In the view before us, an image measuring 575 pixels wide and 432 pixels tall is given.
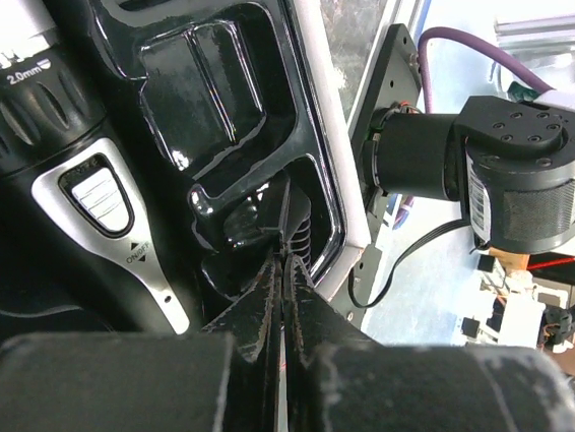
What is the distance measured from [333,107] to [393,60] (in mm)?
172

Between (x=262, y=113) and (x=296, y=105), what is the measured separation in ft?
0.045

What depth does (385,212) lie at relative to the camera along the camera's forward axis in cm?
36.3

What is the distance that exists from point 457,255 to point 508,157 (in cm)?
39.6

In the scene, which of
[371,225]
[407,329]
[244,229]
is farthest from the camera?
[407,329]

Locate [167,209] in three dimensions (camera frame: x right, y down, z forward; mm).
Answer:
(-39, -2, 127)

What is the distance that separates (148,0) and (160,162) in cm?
4.5

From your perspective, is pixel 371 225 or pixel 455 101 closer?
pixel 371 225

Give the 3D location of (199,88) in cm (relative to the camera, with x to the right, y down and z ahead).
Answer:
(-3.0, -4.3, 13.3)

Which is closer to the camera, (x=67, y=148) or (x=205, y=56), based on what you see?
(x=67, y=148)

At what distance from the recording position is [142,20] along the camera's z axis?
0.103 metres

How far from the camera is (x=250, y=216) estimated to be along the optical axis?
0.146 metres

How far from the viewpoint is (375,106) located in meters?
0.294

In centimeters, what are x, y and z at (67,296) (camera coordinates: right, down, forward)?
(-5.8, 2.1, 10.4)

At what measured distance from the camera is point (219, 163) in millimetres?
145

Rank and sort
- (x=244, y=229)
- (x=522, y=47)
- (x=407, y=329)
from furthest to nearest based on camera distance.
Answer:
(x=522, y=47), (x=407, y=329), (x=244, y=229)

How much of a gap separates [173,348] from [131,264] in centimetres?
9.0

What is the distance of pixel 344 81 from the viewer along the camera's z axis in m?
0.276

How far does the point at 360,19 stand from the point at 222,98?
182mm

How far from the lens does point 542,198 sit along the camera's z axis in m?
0.213

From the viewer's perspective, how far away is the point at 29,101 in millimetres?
87

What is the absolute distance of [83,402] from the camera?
0.031 meters

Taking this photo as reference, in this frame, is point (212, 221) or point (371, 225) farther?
point (371, 225)
